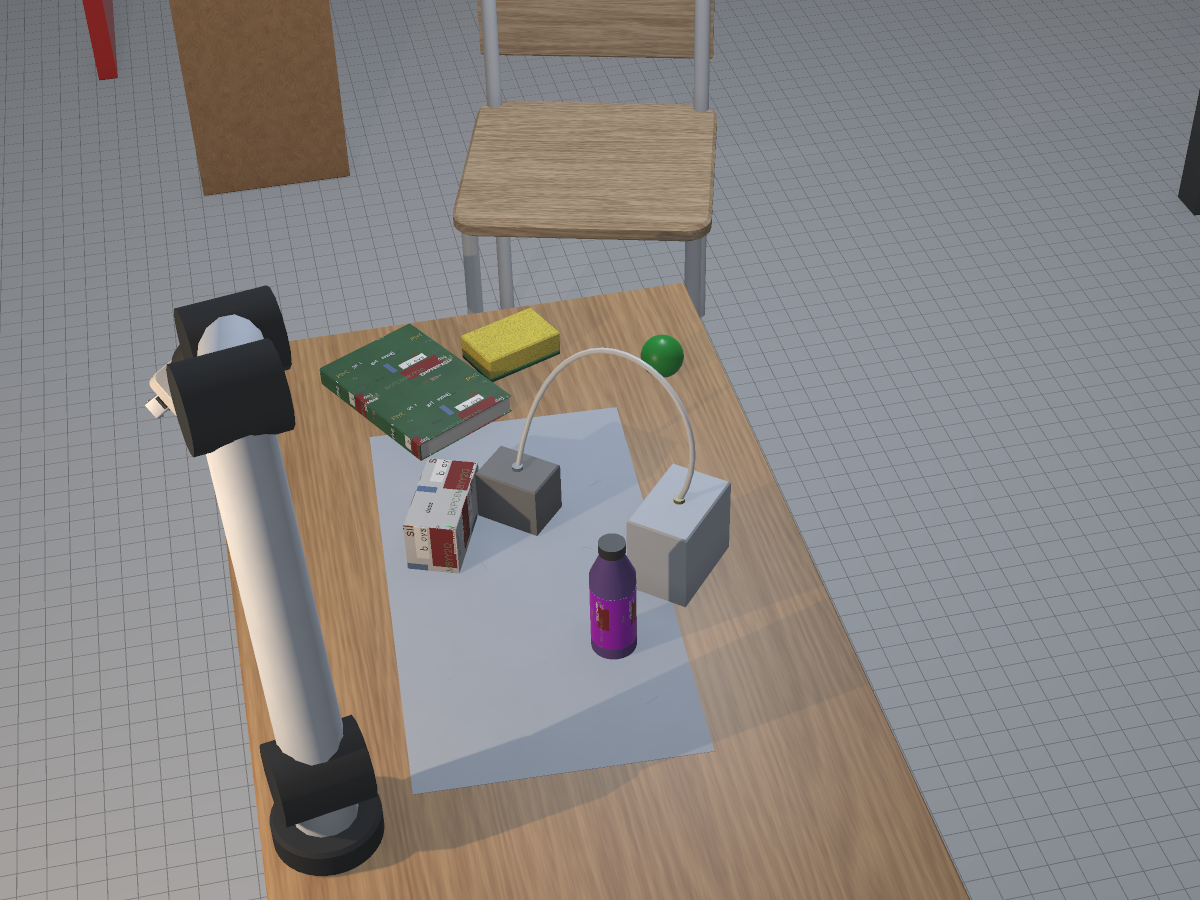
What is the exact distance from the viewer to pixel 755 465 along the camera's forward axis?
2.361 metres

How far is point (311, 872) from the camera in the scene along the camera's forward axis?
1882 mm

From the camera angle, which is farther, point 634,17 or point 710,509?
point 634,17

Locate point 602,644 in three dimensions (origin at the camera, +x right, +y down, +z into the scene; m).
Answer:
(0.003, 0.215, 2.098)

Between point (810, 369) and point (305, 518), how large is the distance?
5.055 feet

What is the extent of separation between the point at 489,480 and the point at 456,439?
176 millimetres

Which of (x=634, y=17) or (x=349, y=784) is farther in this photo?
(x=634, y=17)

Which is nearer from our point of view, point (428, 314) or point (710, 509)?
point (710, 509)

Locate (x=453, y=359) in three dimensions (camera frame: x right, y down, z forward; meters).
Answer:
(-0.192, -0.119, 2.499)

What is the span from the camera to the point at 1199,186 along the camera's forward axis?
395.7 centimetres

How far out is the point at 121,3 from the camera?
4.867 m

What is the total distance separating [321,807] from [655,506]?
535 millimetres

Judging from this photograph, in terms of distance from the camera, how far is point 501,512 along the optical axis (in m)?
2.272

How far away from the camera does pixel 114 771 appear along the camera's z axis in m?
2.885

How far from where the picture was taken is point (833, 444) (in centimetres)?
344.9

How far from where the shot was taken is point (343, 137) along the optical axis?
4.128 metres

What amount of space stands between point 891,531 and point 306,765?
1646 mm
